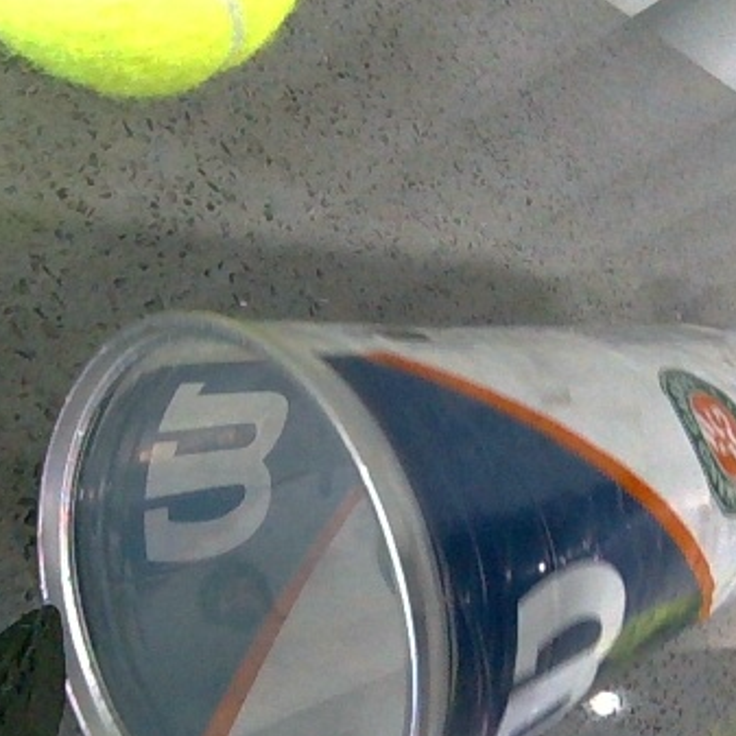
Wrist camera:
With a tolerance of 5 centimetres, is the gripper pointed at the tennis ball at pixel x=132, y=12? Yes or no?
no
how far till the fingertips are even with the tennis ball at pixel x=132, y=12
Answer in centimetres. Digits only.
7
